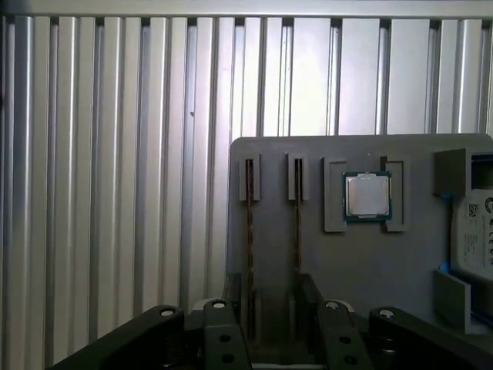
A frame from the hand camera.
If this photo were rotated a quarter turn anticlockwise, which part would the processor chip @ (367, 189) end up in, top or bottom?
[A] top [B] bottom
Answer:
[A] top
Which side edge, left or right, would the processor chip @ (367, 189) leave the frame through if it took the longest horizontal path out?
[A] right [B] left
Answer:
[B] left
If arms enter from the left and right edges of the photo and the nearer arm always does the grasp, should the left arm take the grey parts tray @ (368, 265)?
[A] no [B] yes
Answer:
[A] no
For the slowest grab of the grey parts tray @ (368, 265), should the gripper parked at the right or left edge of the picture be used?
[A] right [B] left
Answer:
[B] left
